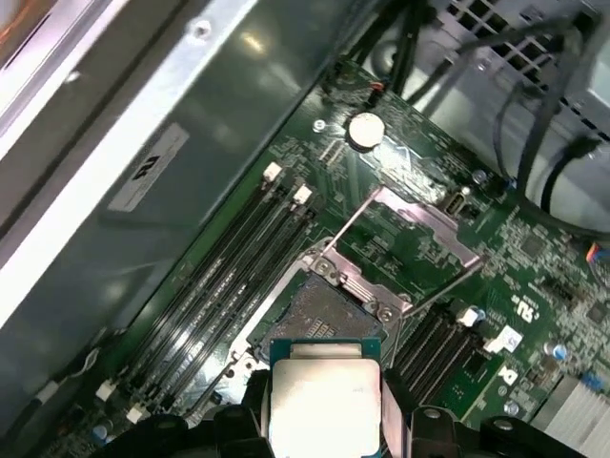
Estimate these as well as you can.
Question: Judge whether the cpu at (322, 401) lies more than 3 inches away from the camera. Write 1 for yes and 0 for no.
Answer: 1

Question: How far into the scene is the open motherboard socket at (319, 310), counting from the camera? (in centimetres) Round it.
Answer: Roughly 22 centimetres

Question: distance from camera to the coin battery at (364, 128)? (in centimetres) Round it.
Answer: Roughly 22 centimetres

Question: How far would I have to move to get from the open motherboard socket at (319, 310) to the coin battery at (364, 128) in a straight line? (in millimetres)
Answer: Roughly 109 millimetres

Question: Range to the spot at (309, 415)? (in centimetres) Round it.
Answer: Roughly 15 centimetres

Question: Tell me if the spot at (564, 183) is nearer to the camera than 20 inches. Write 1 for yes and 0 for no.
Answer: 1

